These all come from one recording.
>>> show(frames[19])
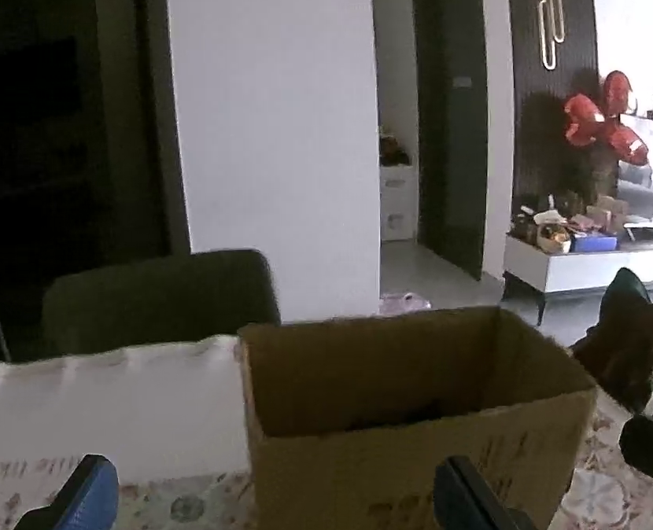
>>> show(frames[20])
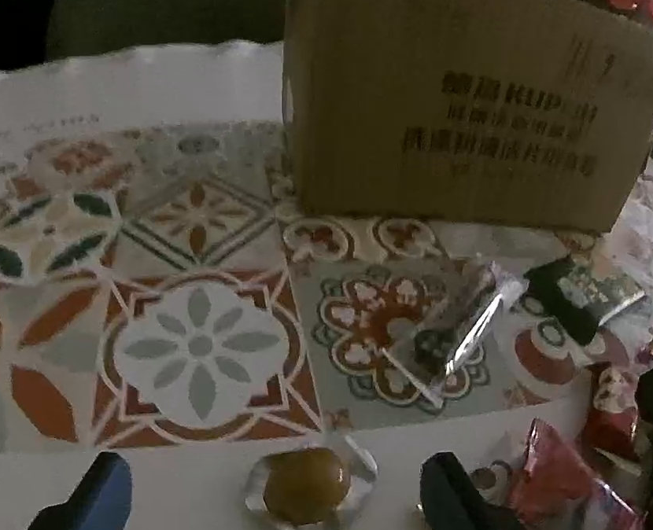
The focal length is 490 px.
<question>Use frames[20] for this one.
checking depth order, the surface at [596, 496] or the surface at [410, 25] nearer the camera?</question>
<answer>surface at [596, 496]</answer>
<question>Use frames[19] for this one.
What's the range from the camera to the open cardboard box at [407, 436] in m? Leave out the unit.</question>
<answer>0.25</answer>
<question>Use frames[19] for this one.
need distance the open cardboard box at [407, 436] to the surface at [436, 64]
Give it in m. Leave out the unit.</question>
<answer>3.38</answer>
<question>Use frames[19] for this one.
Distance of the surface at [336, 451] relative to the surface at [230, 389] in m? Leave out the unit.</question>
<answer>0.34</answer>
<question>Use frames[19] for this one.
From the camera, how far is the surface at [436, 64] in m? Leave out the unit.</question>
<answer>3.18</answer>
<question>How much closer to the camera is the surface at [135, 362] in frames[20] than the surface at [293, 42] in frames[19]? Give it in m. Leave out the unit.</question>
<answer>1.11</answer>
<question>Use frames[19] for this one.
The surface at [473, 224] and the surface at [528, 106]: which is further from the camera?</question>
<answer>surface at [473, 224]</answer>
